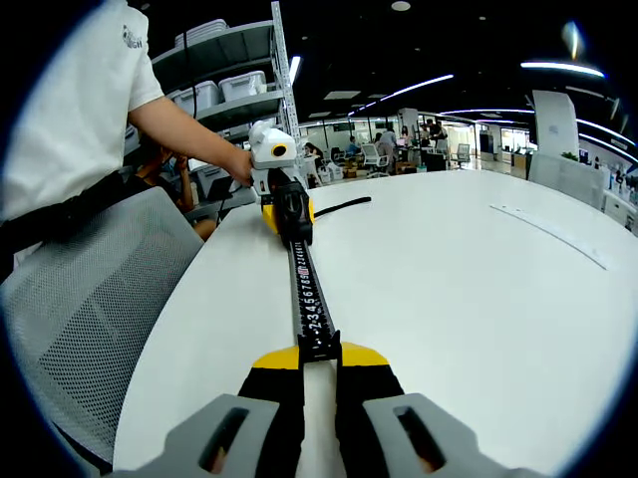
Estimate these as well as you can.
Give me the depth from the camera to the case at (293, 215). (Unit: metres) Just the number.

0.275

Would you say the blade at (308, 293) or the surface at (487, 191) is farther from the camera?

surface at (487, 191)

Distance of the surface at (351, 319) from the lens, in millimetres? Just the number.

159

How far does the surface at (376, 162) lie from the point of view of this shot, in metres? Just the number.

4.246

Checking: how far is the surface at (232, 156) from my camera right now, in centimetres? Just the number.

36.7

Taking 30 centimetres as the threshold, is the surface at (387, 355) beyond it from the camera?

no

